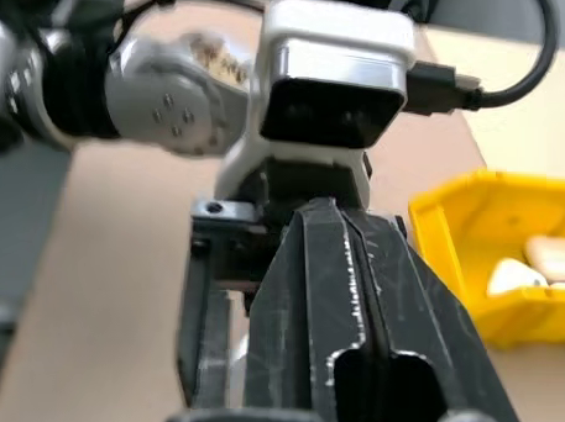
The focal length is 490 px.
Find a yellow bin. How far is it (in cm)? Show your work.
Pixel: (472, 222)
Edges: (553, 341), (557, 180)
Size in the image = √((557 − 553)² + (341 − 180)²) = 161 px
Actual size ≈ 12.1 cm
Distance from the camera = focal length × actual size ÷ size in the image = 490 × 12.1 ÷ 161 = 36.8 cm
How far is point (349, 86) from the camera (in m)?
0.137
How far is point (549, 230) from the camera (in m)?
0.399
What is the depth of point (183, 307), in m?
0.145
